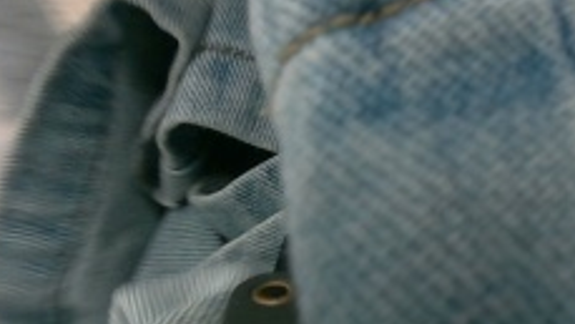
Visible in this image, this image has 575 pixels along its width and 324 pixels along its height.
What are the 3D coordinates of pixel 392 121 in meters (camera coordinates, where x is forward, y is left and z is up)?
(0.049, -0.010, 0.004)

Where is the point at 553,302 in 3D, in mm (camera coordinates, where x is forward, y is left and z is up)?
(44, -23, -12)

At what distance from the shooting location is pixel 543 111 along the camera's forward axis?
47 millimetres

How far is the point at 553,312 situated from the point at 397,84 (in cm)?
2.5

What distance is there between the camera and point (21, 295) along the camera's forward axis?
16.3 centimetres

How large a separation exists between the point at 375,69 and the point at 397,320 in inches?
0.90

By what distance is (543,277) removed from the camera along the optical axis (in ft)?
0.145

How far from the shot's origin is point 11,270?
0.164 meters

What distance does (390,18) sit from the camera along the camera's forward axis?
51 mm

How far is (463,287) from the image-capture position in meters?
0.045

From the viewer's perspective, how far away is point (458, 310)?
0.147ft

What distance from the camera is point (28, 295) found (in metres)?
0.163

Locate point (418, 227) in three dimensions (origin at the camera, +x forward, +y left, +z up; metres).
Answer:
(0.047, -0.012, -0.006)

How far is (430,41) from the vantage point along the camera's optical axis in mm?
50
